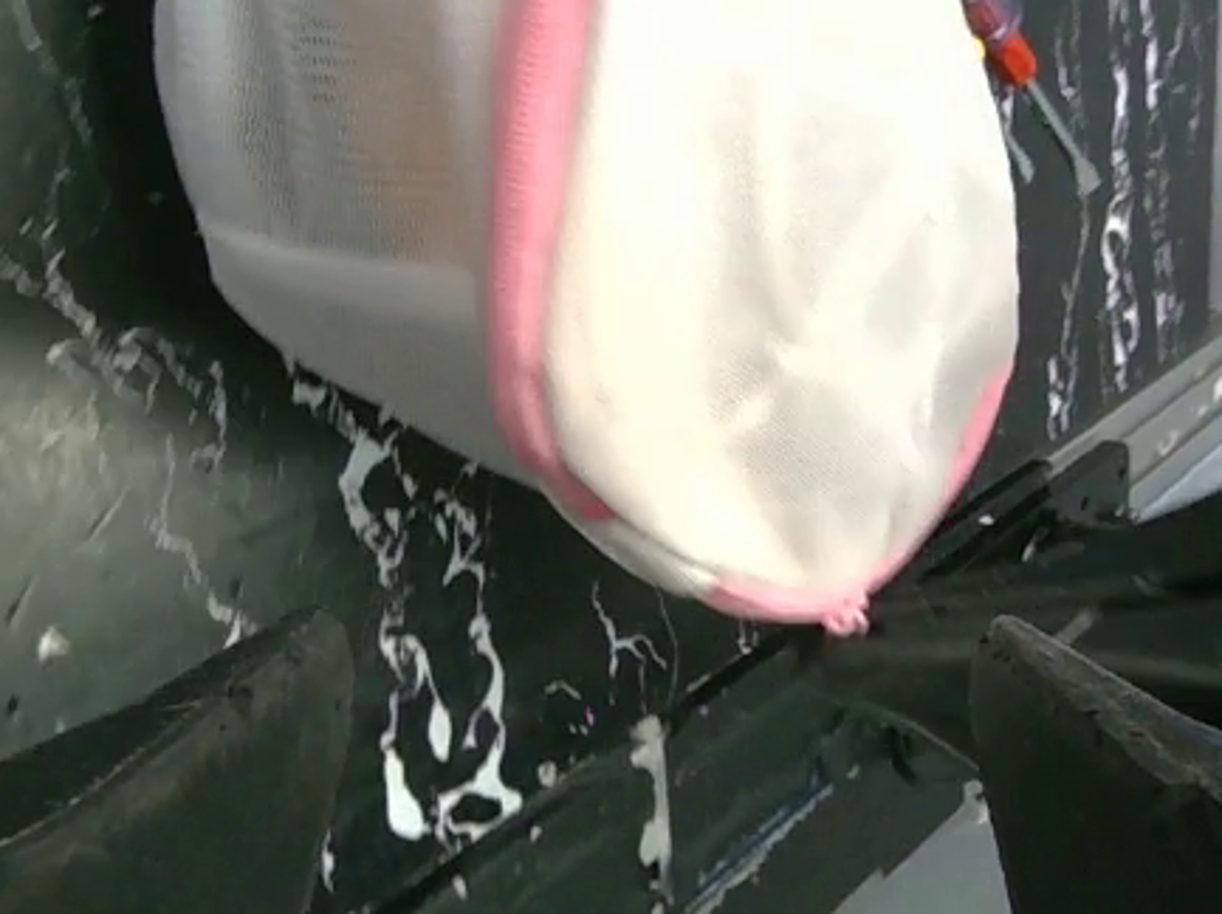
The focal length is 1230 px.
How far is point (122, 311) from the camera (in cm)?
22.7
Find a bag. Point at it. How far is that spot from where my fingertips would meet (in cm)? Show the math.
Where the fingertips would meet: pixel (655, 631), depth ≈ 14.9 cm
Bag: pixel (585, 128), depth ≈ 16.0 cm
Forward = object depth - fingertip depth = 16.0 - 14.9 = 1.1 cm
Right of the fingertips ≈ -0.9 cm
Down from the fingertips ≈ -6.4 cm
Total distance = √(forward² + right² + down²) = √(1.1² + (-0.9)² + (-6.4)²) = 6.6 cm
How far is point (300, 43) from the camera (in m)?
0.174
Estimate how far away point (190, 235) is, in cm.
23.4
